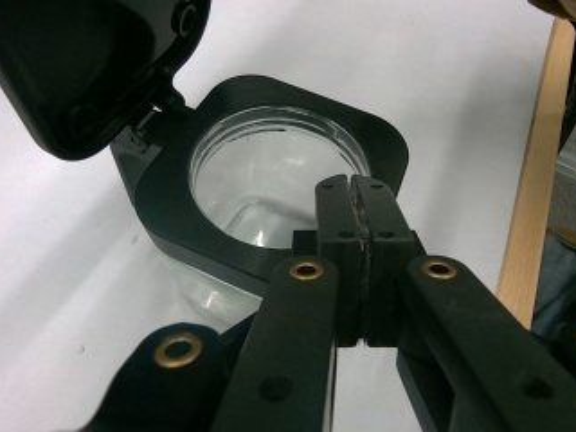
Operator: which one closer to camera, the black lid @ <74, 62> or the spot at pixel <150, 209>?
Robot: That would be the black lid @ <74, 62>.
Operator: The spot at pixel <436, 90> closer than 7.5 inches to the lens? Write 1 for yes and 0 for no.
Robot: 0
Operator: The spot at pixel <135, 238> is how far from the black lid @ <74, 62>?
Robot: That's roughly 4.6 inches.
